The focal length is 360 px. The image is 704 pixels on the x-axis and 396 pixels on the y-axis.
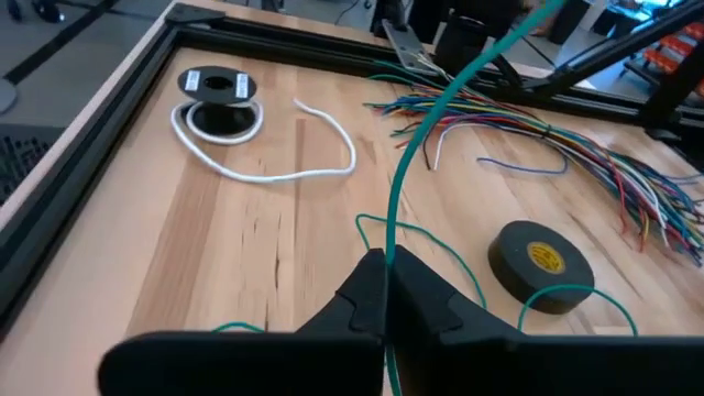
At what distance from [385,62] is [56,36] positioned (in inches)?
81.26

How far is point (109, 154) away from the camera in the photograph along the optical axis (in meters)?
0.267

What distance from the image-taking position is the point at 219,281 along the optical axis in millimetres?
220

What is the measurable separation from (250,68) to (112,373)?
0.434m

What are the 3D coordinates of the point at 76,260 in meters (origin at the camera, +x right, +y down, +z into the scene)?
(-0.164, 0.035, 0.207)

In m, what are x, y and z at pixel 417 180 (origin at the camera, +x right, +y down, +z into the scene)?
(0.059, -0.019, 0.338)

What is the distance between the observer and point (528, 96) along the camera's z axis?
0.518 metres

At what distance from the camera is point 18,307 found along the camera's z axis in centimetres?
18.1

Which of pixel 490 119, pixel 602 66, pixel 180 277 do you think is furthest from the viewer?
pixel 602 66

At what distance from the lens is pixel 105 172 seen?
25.8cm

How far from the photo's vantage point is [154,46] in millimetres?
372

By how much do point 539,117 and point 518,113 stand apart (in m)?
0.082

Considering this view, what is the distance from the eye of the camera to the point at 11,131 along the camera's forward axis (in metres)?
0.503

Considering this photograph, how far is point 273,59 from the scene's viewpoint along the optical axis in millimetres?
444

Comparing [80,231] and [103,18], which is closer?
[80,231]

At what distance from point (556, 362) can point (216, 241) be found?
0.768 ft

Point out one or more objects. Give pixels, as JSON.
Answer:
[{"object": "teal cord", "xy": [413, 143]}, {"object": "white cord", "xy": [272, 179]}]

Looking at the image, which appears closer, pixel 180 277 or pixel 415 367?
pixel 415 367
